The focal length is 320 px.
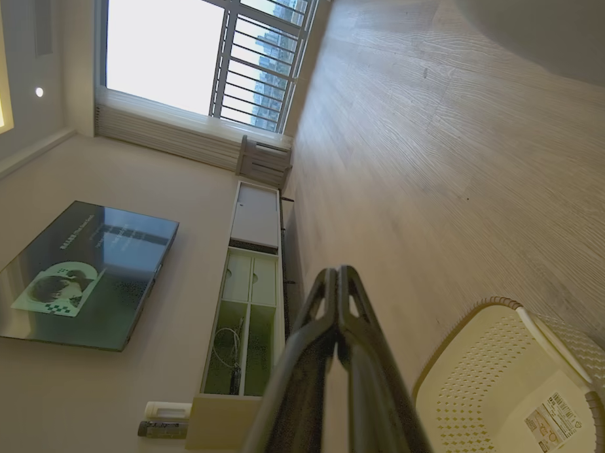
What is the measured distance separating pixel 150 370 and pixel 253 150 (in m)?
2.58

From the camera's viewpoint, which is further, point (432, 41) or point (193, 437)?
point (193, 437)

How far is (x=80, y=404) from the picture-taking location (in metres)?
1.48

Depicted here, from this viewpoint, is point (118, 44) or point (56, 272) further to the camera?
point (118, 44)

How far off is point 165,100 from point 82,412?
3.77m

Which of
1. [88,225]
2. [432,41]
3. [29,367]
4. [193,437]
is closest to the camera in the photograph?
[432,41]

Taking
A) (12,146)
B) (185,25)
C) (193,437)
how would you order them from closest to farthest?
1. (193,437)
2. (12,146)
3. (185,25)

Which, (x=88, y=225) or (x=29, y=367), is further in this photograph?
(x=88, y=225)

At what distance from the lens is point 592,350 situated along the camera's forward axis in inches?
14.01

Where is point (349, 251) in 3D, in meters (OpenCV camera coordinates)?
(0.206, 0.113, 1.397)

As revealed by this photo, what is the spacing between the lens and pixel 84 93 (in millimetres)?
3896

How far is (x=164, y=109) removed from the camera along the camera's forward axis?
4.17 metres

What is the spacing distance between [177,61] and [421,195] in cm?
411.6

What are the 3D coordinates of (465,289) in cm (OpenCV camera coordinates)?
(35.5, 13.8, 67.2)

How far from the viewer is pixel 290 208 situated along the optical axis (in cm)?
311.3

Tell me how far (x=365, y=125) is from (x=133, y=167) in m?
2.89

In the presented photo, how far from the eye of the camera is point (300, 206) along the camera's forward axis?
261.0cm

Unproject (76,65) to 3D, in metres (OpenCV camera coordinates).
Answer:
(-2.514, -1.805, 3.764)

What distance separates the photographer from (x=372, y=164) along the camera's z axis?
4.401 feet

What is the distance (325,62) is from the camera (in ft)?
9.46

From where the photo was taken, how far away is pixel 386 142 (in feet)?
4.04

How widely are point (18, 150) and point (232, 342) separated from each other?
3198 millimetres

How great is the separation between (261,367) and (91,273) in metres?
1.15
